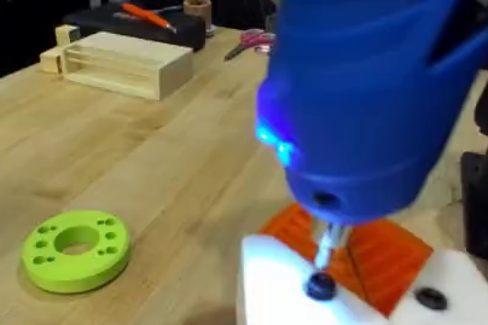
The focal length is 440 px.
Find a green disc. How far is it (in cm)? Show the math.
Location: (75, 254)
Edges: (22, 255), (128, 248)
Apparent span = sqrt((128 - 22)^2 + (255 - 248)^2) = 106 px
Actual span ≈ 8.5 cm
Distance = focal length * actual span / apparent span = 440 * 8.5 / 106 = 35.3 cm
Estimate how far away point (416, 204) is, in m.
0.480
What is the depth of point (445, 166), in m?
0.552
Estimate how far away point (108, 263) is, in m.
0.357
